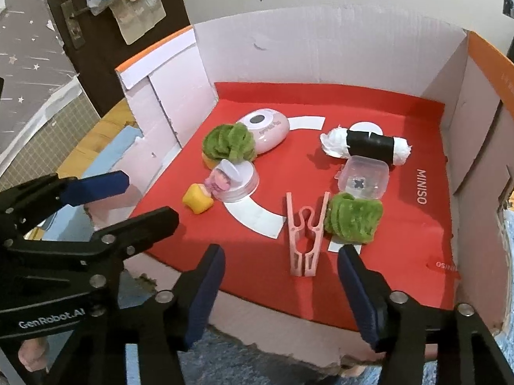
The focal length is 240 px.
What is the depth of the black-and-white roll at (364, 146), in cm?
17.3
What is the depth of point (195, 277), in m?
0.08
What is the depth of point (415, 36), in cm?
14.8
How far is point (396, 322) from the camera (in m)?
0.06
